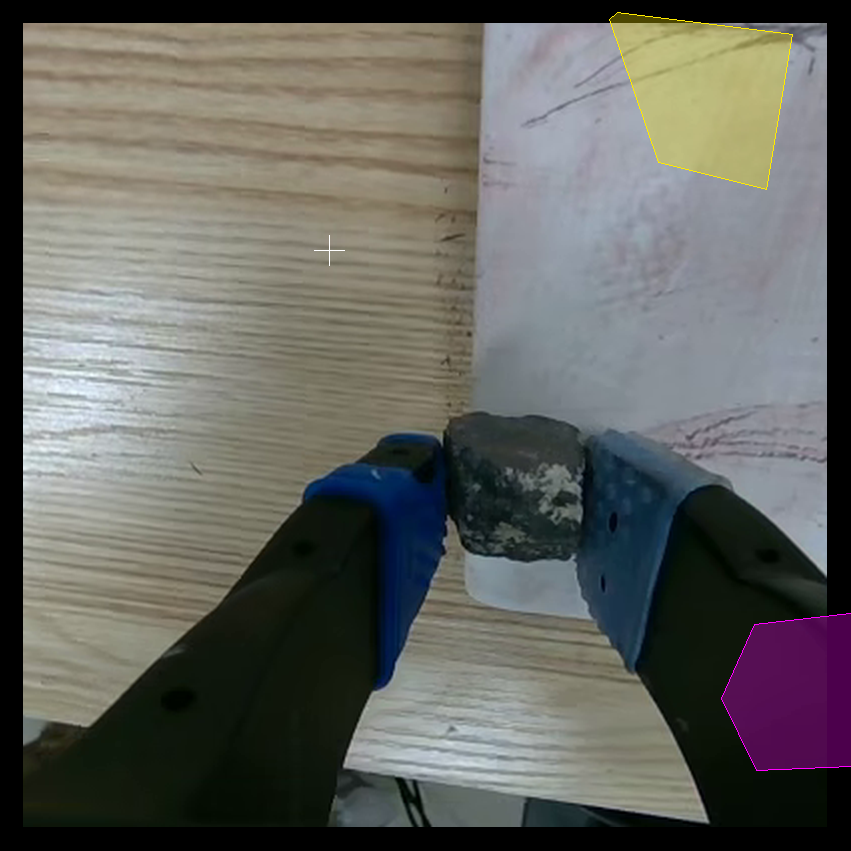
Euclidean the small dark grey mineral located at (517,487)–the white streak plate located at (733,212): 2 in
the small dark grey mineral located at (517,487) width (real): 1 in
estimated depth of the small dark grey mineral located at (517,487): 5 in
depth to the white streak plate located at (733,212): 4 in
